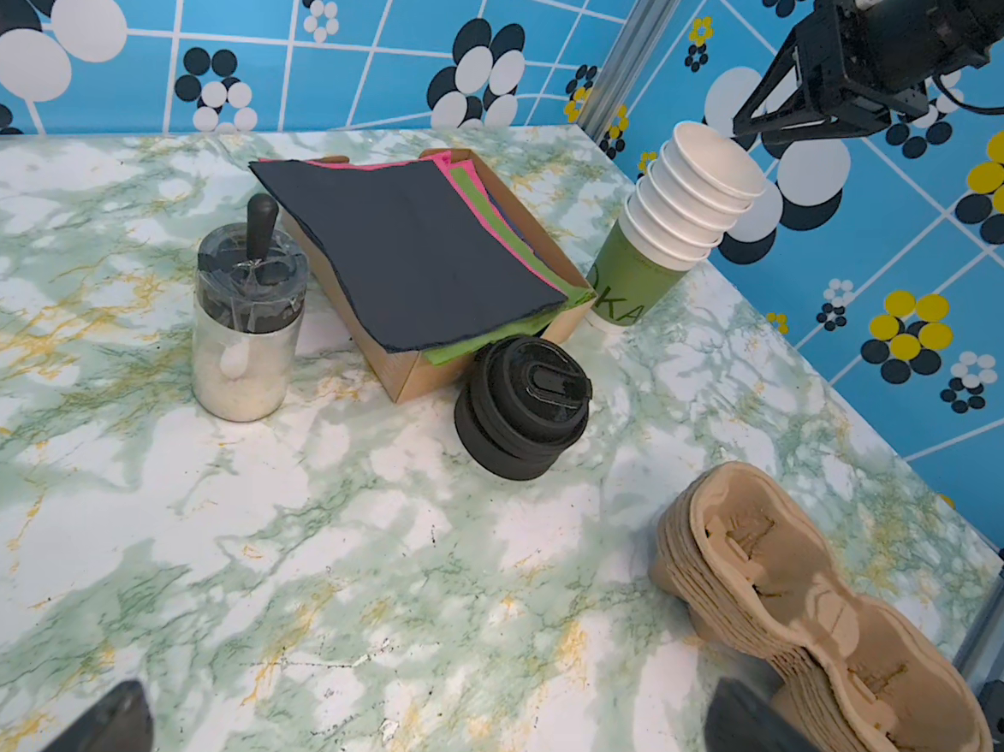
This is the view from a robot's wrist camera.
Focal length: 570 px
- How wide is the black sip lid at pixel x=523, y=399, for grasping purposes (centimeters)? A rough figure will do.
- 9cm
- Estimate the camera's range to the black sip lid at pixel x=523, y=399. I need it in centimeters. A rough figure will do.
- 40cm
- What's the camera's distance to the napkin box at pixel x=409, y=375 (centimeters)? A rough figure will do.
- 41cm
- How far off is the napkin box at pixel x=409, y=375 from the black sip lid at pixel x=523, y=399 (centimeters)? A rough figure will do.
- 8cm
